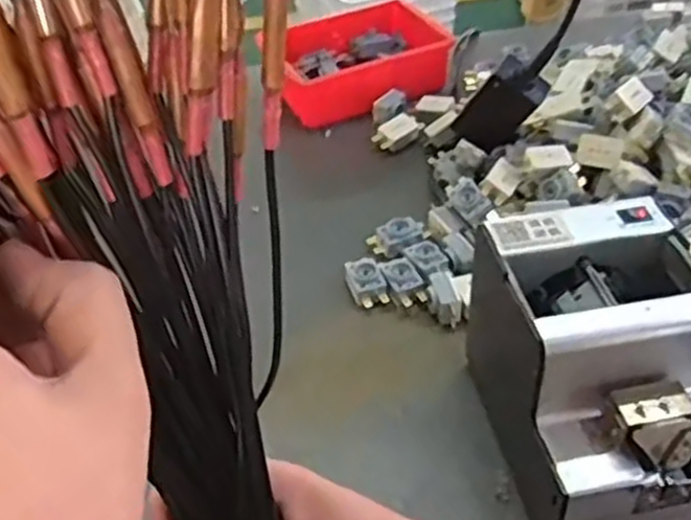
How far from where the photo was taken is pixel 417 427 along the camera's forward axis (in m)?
0.594

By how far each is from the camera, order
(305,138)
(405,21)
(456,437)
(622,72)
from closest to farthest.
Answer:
(456,437) → (622,72) → (305,138) → (405,21)

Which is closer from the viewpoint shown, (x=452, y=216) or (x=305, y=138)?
(x=452, y=216)

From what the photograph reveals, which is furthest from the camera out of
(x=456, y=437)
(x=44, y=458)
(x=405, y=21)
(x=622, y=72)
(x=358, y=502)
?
(x=405, y=21)

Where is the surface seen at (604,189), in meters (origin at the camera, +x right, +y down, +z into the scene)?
(0.228, -0.061, 0.702)

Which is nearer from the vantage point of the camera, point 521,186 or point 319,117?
point 521,186

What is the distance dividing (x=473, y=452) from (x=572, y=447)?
10.5cm

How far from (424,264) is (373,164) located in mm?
173

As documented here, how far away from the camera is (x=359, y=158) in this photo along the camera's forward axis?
2.726ft

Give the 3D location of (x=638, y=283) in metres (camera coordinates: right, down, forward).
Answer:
(0.204, 0.016, 0.557)

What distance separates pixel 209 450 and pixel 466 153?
528 mm

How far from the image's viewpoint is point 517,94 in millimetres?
708

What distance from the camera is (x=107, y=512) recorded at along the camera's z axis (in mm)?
187

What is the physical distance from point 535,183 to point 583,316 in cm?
26.5

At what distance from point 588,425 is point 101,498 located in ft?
1.209

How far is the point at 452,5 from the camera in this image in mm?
2123

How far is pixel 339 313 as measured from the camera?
0.677m

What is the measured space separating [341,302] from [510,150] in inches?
8.65

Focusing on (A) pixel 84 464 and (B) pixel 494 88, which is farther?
(B) pixel 494 88

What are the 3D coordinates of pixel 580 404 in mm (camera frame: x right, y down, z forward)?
(145, 89, 492)

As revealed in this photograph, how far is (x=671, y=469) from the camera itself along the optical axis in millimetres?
472

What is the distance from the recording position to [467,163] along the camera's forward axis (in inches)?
29.71

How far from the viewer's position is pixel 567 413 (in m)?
0.491
